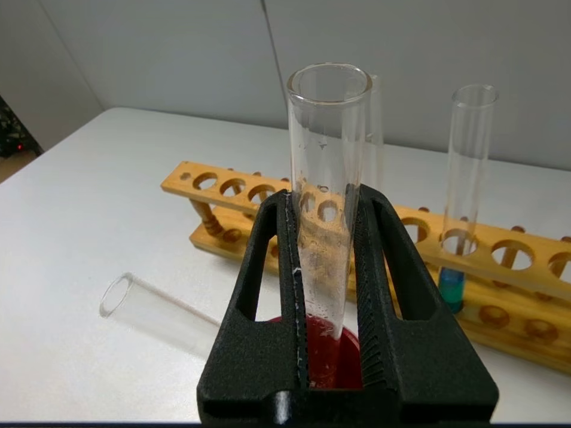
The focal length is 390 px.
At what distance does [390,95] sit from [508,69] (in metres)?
0.117

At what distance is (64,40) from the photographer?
64.8 centimetres

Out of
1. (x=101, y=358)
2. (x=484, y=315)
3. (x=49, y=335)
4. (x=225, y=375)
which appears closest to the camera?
(x=225, y=375)

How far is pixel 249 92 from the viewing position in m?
0.531

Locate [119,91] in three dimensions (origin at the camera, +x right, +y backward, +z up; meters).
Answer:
(-0.286, -0.674, 0.211)

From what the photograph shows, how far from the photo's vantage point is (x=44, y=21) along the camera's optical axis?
638 mm

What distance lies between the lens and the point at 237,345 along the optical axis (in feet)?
0.282

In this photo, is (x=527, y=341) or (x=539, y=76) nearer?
(x=527, y=341)

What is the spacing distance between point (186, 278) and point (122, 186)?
0.208 metres

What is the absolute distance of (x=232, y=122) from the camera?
1.906 ft

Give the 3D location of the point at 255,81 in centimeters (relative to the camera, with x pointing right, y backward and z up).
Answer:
(-3.9, -51.1, 17.3)

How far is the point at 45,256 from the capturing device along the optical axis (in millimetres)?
445

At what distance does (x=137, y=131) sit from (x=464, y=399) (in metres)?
0.637

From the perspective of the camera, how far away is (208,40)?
0.500 metres

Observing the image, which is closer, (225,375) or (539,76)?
(225,375)

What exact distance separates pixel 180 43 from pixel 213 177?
0.282 m

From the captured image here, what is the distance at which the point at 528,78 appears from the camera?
1.123ft

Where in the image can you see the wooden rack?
[504,262]

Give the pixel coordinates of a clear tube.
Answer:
[327,177]
